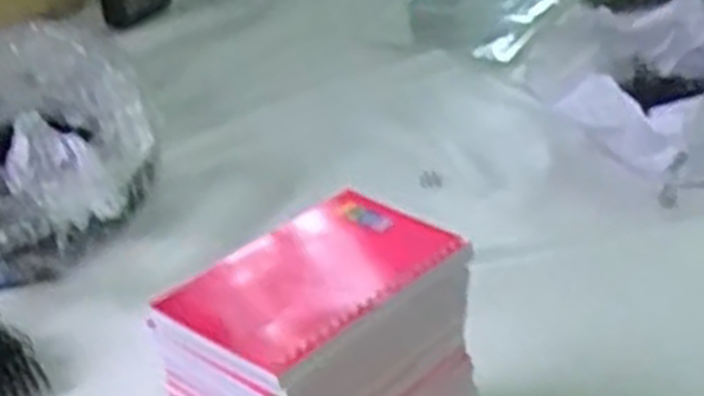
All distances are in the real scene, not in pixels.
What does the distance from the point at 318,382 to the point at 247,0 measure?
839 millimetres

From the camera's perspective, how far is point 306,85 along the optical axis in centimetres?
100.9

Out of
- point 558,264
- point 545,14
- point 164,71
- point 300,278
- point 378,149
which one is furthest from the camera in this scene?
point 545,14

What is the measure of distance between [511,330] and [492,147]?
0.257 meters

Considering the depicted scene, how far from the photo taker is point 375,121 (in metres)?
0.942

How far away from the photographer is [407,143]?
0.899 meters

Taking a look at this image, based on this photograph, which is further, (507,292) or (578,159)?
(578,159)

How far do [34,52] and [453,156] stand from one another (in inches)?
13.49

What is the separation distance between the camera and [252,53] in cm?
108.4

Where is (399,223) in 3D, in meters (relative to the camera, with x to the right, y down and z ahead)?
(0.023, 0.012, 0.504)

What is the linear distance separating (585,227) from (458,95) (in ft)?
0.840

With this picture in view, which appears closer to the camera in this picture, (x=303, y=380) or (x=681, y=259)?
(x=303, y=380)

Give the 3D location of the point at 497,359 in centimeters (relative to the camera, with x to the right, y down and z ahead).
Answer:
(9.1, 10.0, 63.3)

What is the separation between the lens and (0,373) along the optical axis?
24.66 inches

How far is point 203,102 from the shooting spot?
3.176 ft

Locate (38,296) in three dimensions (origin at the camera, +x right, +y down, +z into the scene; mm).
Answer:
(-218, 69, 735)

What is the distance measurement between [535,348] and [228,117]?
0.410 metres

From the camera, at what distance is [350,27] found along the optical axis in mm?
1122

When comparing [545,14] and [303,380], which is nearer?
[303,380]

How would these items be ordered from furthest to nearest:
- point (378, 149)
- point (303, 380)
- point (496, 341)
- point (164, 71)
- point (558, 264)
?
point (164, 71), point (378, 149), point (558, 264), point (496, 341), point (303, 380)

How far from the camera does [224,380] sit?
0.440 meters

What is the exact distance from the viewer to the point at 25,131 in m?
0.751
